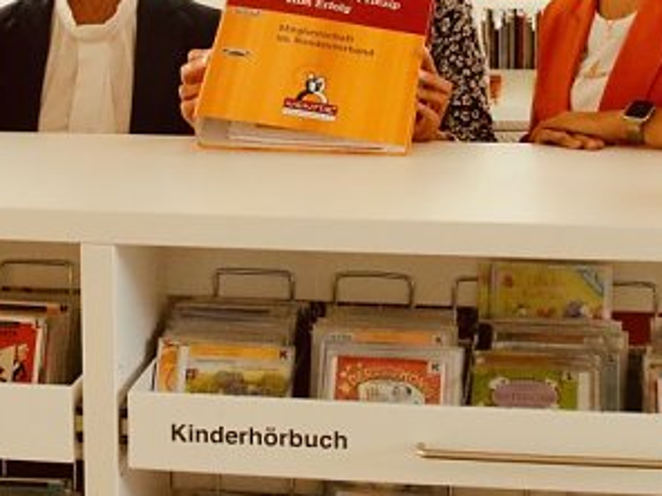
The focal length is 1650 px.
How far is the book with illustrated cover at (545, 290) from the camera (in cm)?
179.6
